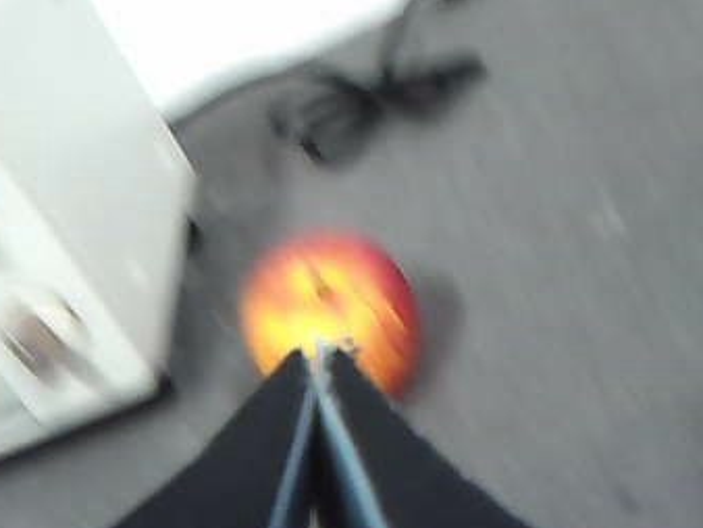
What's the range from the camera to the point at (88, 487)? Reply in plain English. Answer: The point at (88, 487) is at a depth of 45.0 cm.
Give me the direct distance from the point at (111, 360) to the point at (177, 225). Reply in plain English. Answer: The point at (177, 225) lies at a distance from the point at (111, 360) of about 13.6 cm.
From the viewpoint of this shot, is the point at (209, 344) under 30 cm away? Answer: no
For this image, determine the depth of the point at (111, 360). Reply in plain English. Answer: The point at (111, 360) lies at roughly 43.4 cm from the camera.
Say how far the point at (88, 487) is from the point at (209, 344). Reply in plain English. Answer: The vector from the point at (88, 487) to the point at (209, 344) has a length of 9.5 cm.
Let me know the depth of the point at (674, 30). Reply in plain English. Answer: From the lens, the point at (674, 30) is about 55.6 cm away.
